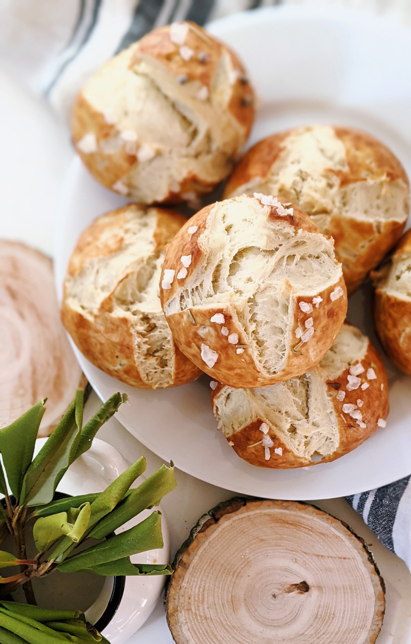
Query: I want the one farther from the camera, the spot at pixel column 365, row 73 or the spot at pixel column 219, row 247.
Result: spot at pixel column 365, row 73
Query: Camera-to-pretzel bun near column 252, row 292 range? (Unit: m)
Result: 0.356
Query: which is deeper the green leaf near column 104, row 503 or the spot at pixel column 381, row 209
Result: spot at pixel column 381, row 209
